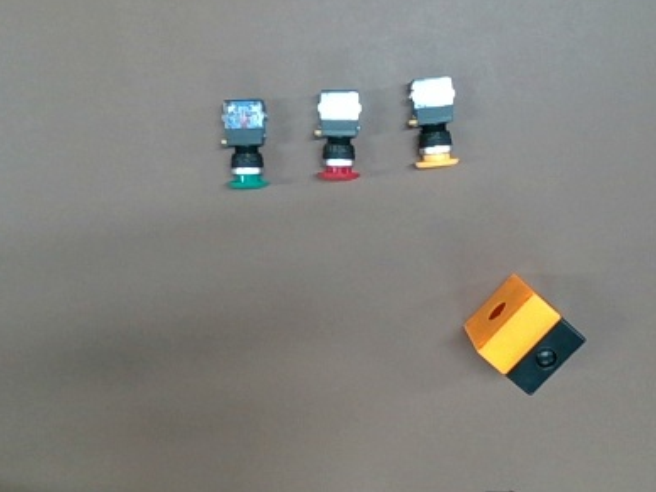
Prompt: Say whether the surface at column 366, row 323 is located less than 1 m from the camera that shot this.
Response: yep

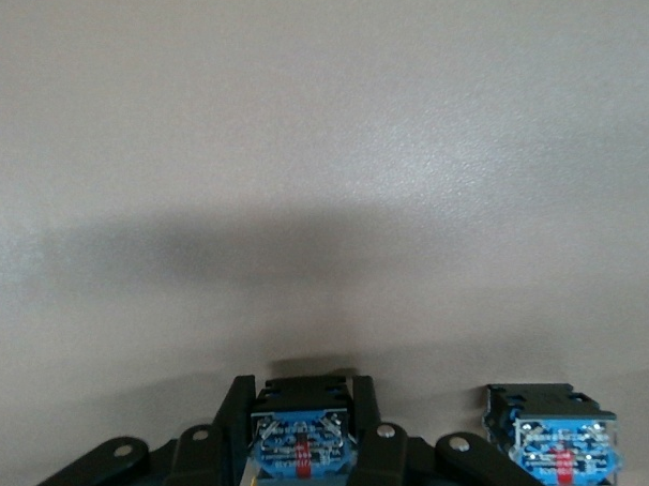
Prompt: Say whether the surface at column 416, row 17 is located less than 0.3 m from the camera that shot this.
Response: yep

